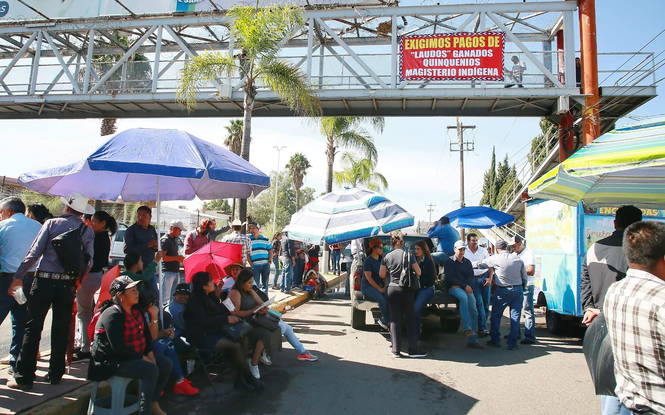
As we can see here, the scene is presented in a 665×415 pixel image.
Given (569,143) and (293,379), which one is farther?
(569,143)

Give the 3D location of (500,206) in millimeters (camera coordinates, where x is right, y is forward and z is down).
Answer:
(10749, 27328, -34)

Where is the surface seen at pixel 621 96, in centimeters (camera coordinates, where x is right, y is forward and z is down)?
(904, 1337, -349)

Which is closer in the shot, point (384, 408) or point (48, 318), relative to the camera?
point (384, 408)

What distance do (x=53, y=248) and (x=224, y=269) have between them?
266 centimetres

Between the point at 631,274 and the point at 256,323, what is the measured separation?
4454 millimetres

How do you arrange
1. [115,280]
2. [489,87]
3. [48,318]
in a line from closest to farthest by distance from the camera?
[115,280] → [48,318] → [489,87]

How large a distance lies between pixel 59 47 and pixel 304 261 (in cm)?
1520

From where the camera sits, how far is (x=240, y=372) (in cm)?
521

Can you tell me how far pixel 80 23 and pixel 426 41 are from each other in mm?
13321

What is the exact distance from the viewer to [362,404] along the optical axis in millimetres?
4871

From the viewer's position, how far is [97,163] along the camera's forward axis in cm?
472

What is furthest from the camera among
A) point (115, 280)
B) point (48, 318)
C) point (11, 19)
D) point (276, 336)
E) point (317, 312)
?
point (11, 19)

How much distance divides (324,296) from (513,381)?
8077 millimetres

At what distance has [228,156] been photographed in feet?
20.3

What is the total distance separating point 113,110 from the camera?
17.3m

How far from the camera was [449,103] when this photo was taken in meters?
14.5

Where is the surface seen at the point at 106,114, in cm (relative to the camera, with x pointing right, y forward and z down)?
(-926, 1752, -381)

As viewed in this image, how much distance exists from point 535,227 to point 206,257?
750 cm

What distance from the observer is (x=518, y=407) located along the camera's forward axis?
4.89 metres

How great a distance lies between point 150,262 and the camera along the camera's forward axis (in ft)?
20.7

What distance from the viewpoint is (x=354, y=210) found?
830cm

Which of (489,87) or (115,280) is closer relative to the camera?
(115,280)
